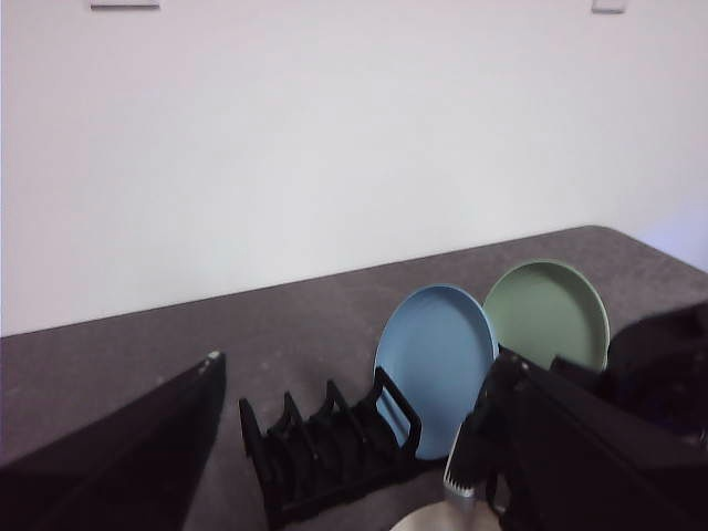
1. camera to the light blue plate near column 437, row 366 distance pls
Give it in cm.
60.2cm
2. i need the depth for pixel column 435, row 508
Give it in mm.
523mm
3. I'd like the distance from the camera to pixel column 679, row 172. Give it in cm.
122.9cm
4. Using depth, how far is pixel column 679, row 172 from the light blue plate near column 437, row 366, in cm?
99.0cm
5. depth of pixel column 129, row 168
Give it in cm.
76.5cm
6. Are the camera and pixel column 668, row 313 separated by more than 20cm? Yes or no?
yes
